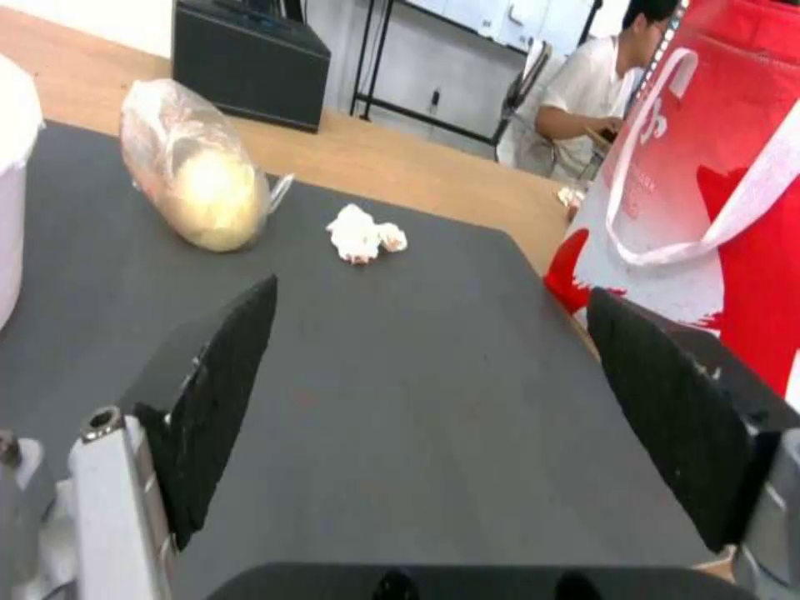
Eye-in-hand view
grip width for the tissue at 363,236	7 centimeters
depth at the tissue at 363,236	41 centimeters
